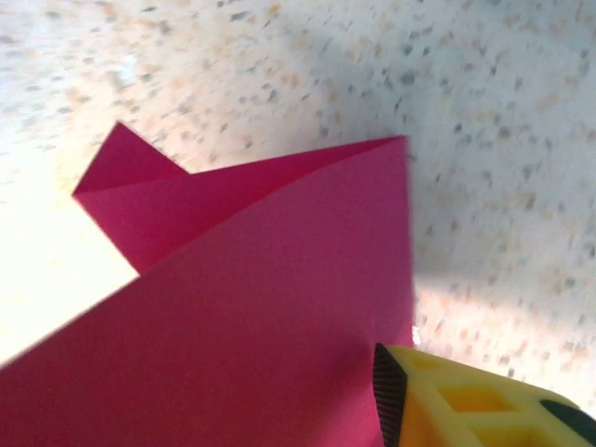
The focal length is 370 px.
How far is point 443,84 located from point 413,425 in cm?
8.0

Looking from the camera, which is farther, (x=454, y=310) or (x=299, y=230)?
(x=454, y=310)

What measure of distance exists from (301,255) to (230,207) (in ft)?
0.10

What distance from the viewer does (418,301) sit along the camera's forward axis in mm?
115

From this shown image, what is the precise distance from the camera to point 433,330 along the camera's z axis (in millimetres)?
117

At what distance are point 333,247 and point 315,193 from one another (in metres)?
0.01

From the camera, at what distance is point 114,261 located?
132 millimetres

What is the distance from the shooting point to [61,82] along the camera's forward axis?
113 mm

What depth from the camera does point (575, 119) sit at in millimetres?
91

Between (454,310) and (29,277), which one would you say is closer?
(454,310)

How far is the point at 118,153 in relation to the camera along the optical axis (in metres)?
0.12

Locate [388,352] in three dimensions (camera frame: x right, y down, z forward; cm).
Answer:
(2.0, 2.8, 8.1)

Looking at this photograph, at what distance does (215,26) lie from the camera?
100 mm

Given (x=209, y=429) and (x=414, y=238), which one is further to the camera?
(x=414, y=238)

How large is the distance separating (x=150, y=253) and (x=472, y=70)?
0.362ft

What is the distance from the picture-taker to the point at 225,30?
100 millimetres

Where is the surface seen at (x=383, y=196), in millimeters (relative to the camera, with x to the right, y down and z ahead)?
(22, -8, 97)
